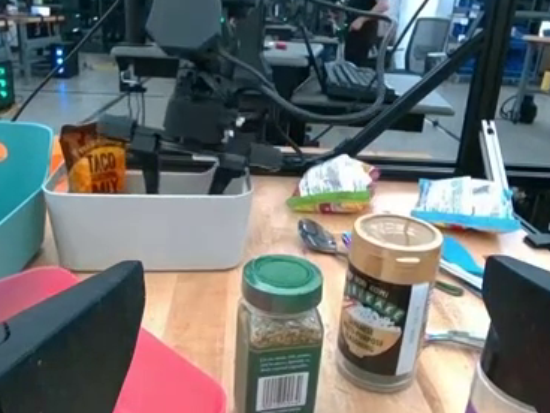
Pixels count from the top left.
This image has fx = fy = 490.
(1) Which way in the image should the green-lidded spice jar @ <277, 350> be dragged so it ends up nearer the brown-lidded jar @ <389, 303>, left or right? Format: JSON
Solution: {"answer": "right"}
(2) With x increasing rightward in the image, would sorting the list [the brown-lidded jar @ <389, 303>, the green-lidded spice jar @ <277, 350>] by descending x leave it unchanged? Format: JSON
Solution: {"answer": "yes"}
(3) Would a person facing the camera need to reach to their right to get the grey bin @ <150, 220>? Format: JSON
Solution: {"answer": "yes"}
(4) Suppose the image is cut in two down the middle and only the right piece is saved. Is the part of the grey bin @ <150, 220> in the saved piece? Format: JSON
Solution: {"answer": "no"}
